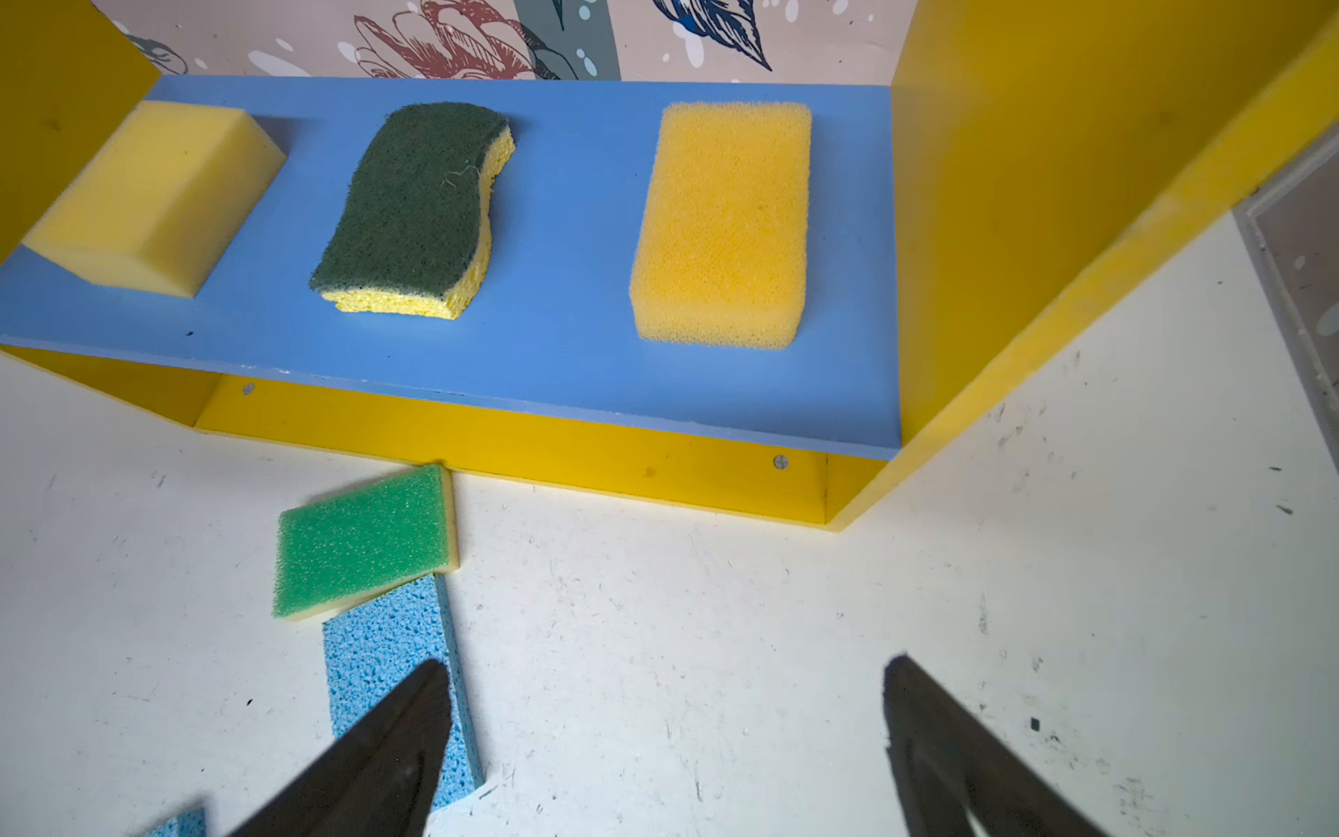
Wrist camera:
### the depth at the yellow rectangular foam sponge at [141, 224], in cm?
22.7

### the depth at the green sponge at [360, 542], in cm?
31.4

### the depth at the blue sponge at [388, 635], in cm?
29.6

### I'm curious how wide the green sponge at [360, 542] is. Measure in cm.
7.1

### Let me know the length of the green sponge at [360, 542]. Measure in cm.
12.0

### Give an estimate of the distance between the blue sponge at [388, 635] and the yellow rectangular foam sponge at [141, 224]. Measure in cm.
24.0

